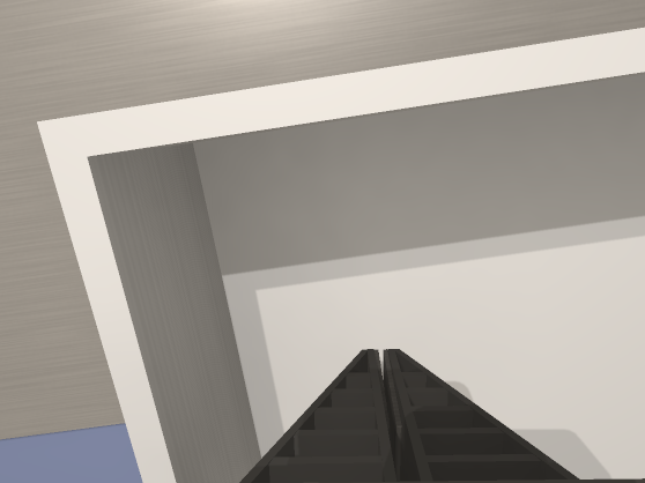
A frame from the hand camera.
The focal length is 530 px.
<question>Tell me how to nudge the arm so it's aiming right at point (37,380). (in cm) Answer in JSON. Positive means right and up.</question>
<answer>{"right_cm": -9.0, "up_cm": -1.0}</answer>
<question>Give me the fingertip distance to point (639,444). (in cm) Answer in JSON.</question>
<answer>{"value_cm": 7.8}</answer>
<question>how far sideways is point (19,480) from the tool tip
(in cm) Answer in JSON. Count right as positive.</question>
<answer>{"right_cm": -10.2}</answer>
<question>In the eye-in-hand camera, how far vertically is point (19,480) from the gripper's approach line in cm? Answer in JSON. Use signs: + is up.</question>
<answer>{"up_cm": -4.2}</answer>
